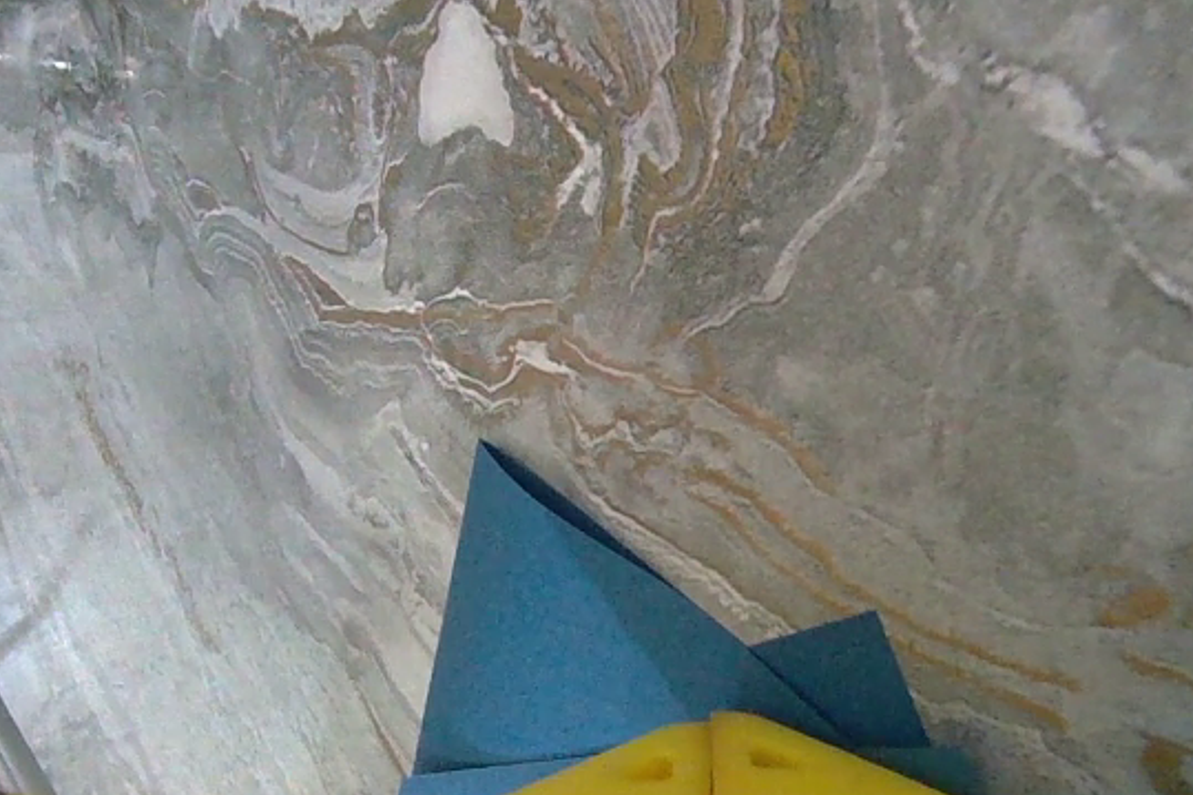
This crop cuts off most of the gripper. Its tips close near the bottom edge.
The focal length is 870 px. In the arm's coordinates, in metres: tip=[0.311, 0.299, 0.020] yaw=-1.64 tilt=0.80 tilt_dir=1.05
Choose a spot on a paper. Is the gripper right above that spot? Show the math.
Paper: at (578, 647)
Spot straight below the gripper: (732, 751)
Offset right in the picture ≈ -0.024 m
Offset up in the picture ≈ 0.006 m
Picture right, in the arm's axes = (cos(yaw), sin(yaw)) = (cos(-1.64), sin(-1.64)) = (-0.069, -0.998)
Picture up, in the arm's axes = (-sin(yaw), cos(yaw)) = (0.998, -0.069)
Move = offset right × picture right + offset up × picture up = -0.024 × (-0.069, -0.998) + 0.006 × (0.998, -0.069) = (0.008, 0.024) m
Goal = tip + move = (0.311, 0.299) + (0.008, 0.024) = (0.319, 0.323) m
Distance to move = √(0.008² + 0.024²) = 0.025 m
Lined up (within 0.02 m)? 0.025 ≥ 0.02, so no
